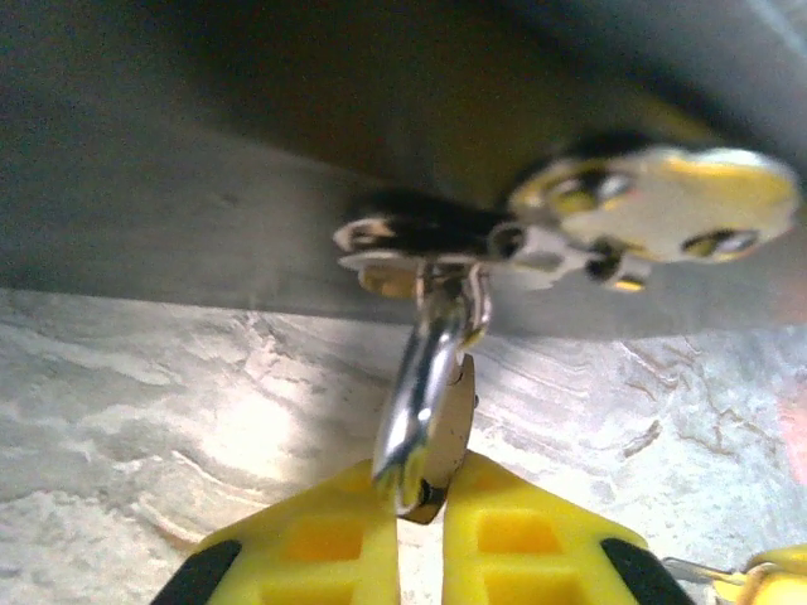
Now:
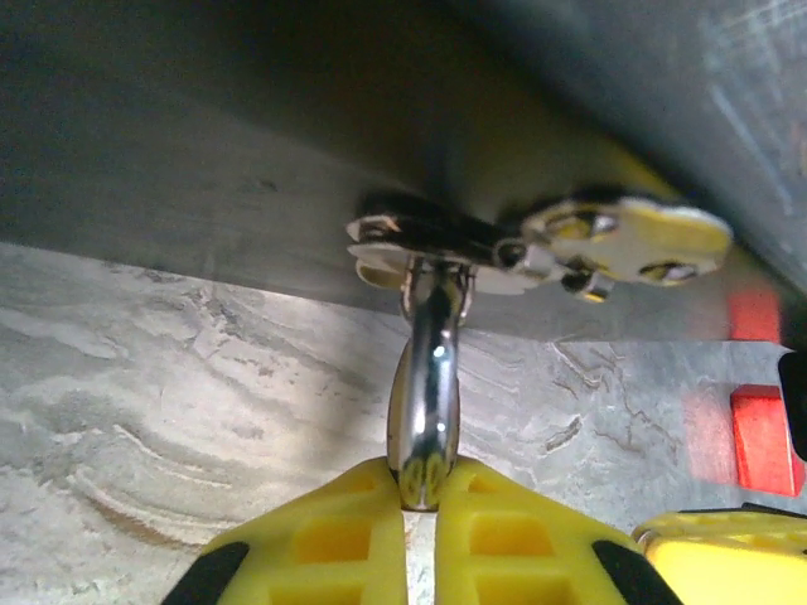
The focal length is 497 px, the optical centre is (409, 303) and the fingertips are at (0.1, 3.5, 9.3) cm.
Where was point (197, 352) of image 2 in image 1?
[248, 374]
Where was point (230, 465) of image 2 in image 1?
[288, 487]
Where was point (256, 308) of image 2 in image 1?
[304, 326]
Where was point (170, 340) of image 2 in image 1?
[221, 364]
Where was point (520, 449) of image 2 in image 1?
[594, 457]
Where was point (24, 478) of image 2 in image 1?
[91, 507]
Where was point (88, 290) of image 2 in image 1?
[140, 319]
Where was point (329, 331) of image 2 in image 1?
[380, 345]
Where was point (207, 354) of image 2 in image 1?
[258, 376]
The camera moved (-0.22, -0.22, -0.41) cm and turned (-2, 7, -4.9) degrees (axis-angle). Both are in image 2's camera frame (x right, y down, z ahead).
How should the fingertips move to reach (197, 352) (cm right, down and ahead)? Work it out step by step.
Match in image 1: (248, 374)
Lens distortion: small
Without the rotation = (248, 374) rotated by (2, -7, 4.9) degrees = (174, 342)
Parallax in x = 174 - 197 = -23 px
Pixels from centre = 174 - 409 = -235 px
Depth = (focal length · move right - pixels from centre · move ahead) / parallax = (497 · (-0.22) - (-235) · (-0.41)) / (-23) = (-109.34 - 96.35) / (-23) = -205.69 / (-23) = 8.9 cm
Right of the camera = (x - centre x) · depth / focal length = (197 - 409) · 8.9 / 497 = -3.8 cm
Down from the camera = (y - centre y) · depth / focal length = (352 - 303) · 8.9 / 497 = 0.9 cm
From the fingertips = (right, down, depth) - fingertips = (-3.8, 0.9, 8.9) - (0.1, 3.5, 9.3) = (-3.9, -2.6, -0.4) cm
Would closing now pinch that exact spot? no
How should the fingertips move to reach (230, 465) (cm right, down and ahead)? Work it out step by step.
Match in image 1: (288, 487)
Lens distortion: small
Without the rotation = (288, 487) rotated by (2, -7, 4.9) degrees = (208, 461)
Parallax in x = 208 - 230 = -22 px
Pixels from centre = 208 - 409 = -201 px
Depth = (focal length · move right - pixels from centre · move ahead) / parallax = (497 · (-0.22) - (-201) · (-0.41)) / (-22) = (-109.34 - 82.41) / (-22) = -191.75 / (-22) = 8.7 cm
Right of the camera = (x - centre x) · depth / focal length = (230 - 409) · 8.7 / 497 = -3.1 cm
Down from the camera = (y - centre y) · depth / focal length = (465 - 303) · 8.7 / 497 = 2.8 cm
From the fingertips = (right, down, depth) - fingertips = (-3.1, 2.8, 8.7) - (0.1, 3.5, 9.3) = (-3.2, -0.7, -0.6) cm
Would closing now pinch that exact spot? maybe
